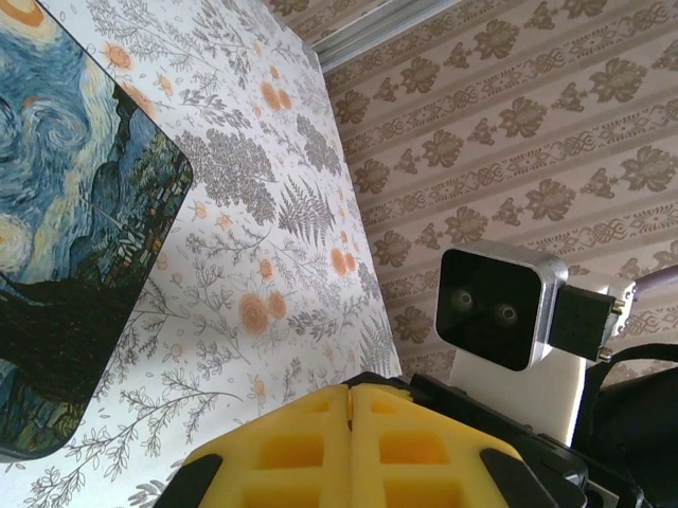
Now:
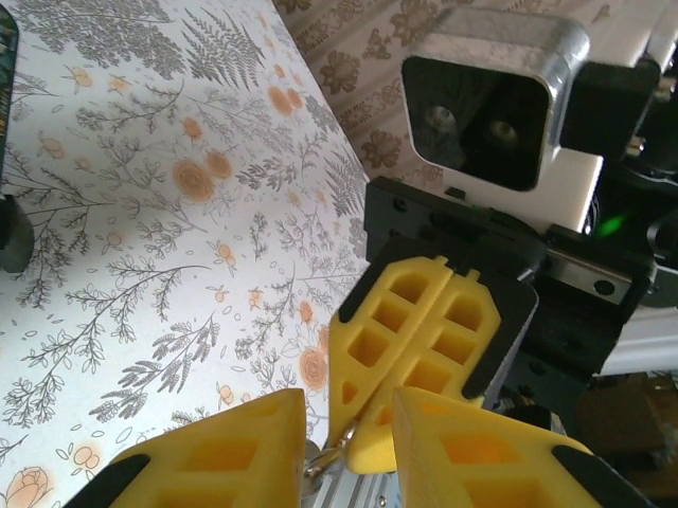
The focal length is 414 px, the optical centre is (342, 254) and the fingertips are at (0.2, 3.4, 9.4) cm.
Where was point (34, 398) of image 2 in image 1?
[55, 492]
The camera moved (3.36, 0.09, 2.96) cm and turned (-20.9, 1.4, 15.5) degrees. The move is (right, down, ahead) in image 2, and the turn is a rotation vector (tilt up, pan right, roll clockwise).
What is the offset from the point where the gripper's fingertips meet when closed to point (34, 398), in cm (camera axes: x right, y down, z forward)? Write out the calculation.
Match in image 1: (55, 492)
Lens distortion: small
Without the rotation = (55, 492) rotated by (20.9, -1.4, -15.5) degrees = (130, 380)
Parallax in x = 130 - 34 = 96 px
Pixels from centre = 130 - 342 = -212 px
Depth = (focal length * move right - pixels from centre * move ahead) / parallax = (414 * 3.36 - (-212) * 2.96) / 96 = (1391.04 - (-627.52)) / 96 = 2018.56 / 96 = 21.0 cm
Right of the camera: about -15.9 cm
Down from the camera: about 7.4 cm
Offset = (right, down, depth) - fingertips = (-15.9, 7.4, 21.0) - (0.2, 3.4, 9.4) = (-16.1, 4.0, 11.6) cm
Between the fingers? no
